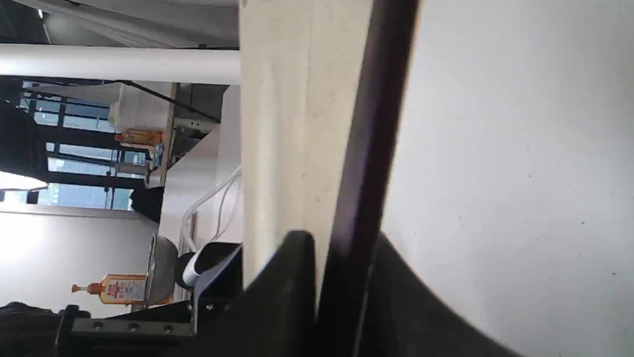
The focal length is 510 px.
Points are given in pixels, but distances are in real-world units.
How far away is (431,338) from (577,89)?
203 millimetres

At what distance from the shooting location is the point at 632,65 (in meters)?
0.207

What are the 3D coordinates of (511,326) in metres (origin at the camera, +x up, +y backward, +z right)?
(-0.075, -0.266, 0.100)

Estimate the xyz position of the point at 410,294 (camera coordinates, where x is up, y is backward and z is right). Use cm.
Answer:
(-1.9, -8.7, 1.6)

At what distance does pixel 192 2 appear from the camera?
6.652 feet

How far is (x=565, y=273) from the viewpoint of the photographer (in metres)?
0.236

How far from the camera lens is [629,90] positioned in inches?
8.19

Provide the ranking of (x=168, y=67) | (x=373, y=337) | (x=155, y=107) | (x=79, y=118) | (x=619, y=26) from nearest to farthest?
(x=373, y=337) < (x=619, y=26) < (x=168, y=67) < (x=155, y=107) < (x=79, y=118)

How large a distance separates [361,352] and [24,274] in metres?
3.864

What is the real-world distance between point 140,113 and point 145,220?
144.9 centimetres

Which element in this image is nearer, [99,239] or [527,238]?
[527,238]

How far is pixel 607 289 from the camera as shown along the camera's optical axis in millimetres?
216

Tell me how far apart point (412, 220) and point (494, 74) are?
119 mm

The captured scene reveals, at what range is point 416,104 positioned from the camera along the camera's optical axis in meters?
0.364

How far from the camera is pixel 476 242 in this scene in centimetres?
29.5

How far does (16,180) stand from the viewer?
2.843m

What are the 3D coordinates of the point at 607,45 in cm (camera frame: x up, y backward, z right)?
(5.9, -21.9, 12.8)

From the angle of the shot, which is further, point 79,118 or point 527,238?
point 79,118

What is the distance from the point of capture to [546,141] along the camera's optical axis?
25.0cm

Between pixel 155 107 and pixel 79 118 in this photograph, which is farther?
pixel 79 118

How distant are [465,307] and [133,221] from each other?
3.806 meters

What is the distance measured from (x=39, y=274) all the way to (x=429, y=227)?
3.679 m

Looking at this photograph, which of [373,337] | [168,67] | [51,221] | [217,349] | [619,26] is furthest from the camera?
[51,221]
